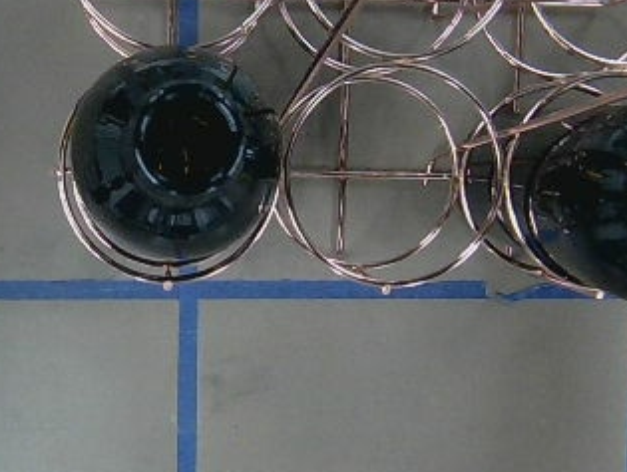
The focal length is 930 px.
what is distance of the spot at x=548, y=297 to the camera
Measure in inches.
~19.6 in
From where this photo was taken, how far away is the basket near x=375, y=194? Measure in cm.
~47.9 cm
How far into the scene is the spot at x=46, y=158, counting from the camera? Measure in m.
~0.452 m
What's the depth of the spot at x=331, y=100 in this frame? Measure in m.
~0.471 m
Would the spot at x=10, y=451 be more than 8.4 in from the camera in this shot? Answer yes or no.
yes
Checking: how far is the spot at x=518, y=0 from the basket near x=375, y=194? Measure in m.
~0.116 m
